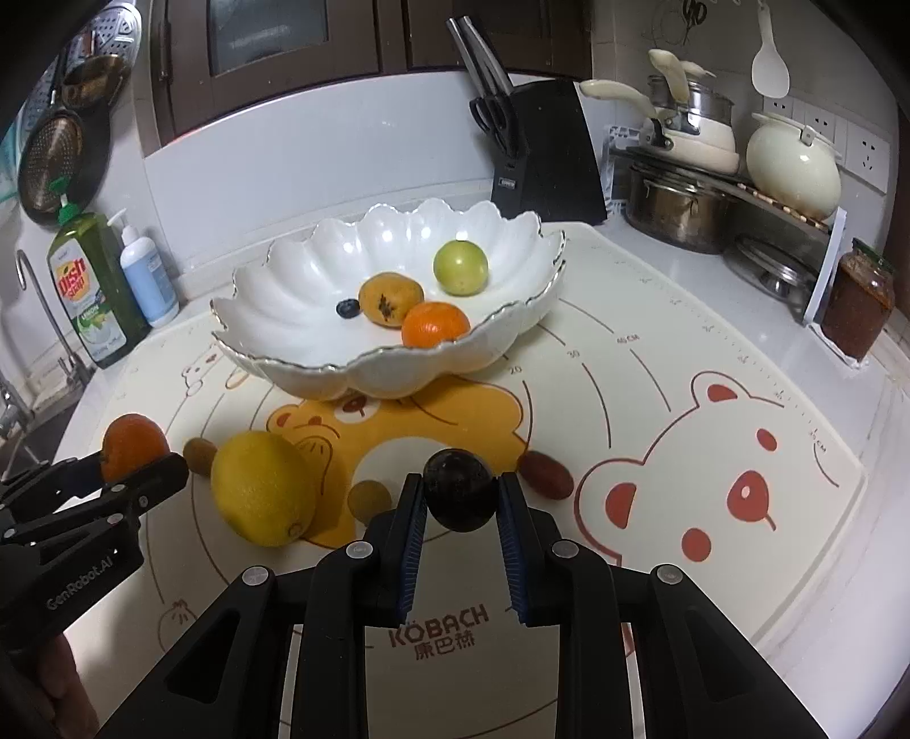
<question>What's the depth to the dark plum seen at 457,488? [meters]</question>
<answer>roughly 0.107 m</answer>
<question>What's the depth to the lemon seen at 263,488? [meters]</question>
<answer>roughly 0.133 m</answer>
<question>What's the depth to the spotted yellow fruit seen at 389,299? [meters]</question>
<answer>roughly 0.247 m</answer>
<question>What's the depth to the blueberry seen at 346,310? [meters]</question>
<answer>roughly 0.287 m</answer>
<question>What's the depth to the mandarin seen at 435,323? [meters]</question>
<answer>roughly 0.219 m</answer>
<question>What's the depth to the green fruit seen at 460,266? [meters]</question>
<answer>roughly 0.281 m</answer>
